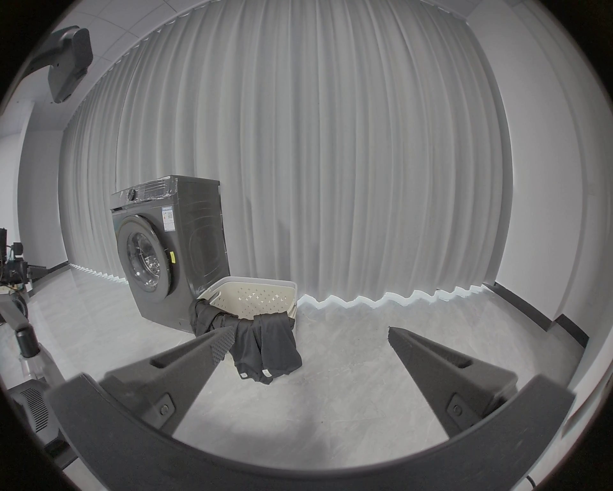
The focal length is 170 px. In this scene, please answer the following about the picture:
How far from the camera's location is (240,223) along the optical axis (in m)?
1.057

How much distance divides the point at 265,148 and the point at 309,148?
26.1cm

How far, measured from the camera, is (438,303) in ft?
3.300

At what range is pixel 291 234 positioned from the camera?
0.985m

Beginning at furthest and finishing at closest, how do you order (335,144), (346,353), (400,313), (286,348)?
(400,313)
(335,144)
(346,353)
(286,348)

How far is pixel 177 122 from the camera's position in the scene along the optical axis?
2.768 ft

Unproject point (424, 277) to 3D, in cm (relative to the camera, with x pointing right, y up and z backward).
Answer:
(85.8, -23.6, -105.0)

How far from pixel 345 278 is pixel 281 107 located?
1.133 m

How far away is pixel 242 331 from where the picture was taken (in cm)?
48.6

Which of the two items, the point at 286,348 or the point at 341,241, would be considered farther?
the point at 341,241

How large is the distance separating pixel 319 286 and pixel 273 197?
0.634 metres

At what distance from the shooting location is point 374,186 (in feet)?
2.981

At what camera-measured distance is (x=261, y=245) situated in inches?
40.91

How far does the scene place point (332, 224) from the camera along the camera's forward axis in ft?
3.243

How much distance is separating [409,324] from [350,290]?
1.435ft

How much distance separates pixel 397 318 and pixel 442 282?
536 mm

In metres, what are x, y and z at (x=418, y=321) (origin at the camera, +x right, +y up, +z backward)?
(0.700, -0.478, -0.869)

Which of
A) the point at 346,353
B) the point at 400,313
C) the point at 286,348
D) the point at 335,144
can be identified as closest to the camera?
the point at 286,348

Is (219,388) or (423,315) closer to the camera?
(219,388)

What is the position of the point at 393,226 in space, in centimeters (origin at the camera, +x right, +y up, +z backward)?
(52.8, 11.5, -94.1)

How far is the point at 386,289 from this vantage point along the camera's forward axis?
1.101 meters

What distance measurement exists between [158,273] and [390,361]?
4.035ft

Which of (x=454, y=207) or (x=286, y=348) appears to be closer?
(x=286, y=348)
